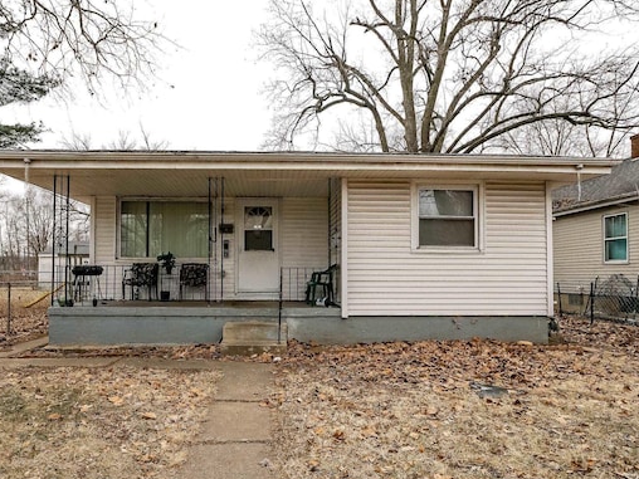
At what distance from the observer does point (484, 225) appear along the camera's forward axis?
808cm

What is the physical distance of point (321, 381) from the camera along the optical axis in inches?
221

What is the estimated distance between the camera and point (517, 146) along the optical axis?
24.3 m

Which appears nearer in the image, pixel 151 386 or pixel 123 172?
pixel 151 386

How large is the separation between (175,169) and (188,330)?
264 centimetres

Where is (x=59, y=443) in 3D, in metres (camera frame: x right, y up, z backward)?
(-2.09, -1.64, -3.71)

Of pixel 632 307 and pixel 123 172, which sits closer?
pixel 123 172

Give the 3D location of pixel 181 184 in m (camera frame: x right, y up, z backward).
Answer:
(-2.55, 1.02, -8.59)

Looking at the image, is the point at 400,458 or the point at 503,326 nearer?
the point at 400,458

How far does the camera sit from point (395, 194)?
26.4 feet

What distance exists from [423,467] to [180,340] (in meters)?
5.20

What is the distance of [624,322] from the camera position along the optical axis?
38.1ft

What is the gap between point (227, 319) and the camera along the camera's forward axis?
7711 mm

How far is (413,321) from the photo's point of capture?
795 cm

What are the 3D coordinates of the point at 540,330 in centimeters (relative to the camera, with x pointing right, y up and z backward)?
(379, -156, -815)

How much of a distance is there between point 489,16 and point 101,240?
15.4 m

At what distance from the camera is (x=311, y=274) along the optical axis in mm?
9720

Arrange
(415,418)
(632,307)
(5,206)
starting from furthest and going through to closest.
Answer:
(5,206)
(632,307)
(415,418)

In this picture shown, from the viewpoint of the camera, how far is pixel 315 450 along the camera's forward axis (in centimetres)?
370

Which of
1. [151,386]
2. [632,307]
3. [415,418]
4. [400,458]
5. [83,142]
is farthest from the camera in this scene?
[83,142]

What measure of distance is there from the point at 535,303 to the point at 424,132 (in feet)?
39.8

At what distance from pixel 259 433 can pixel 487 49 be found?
17.6 m

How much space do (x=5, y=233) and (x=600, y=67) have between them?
47.8 metres
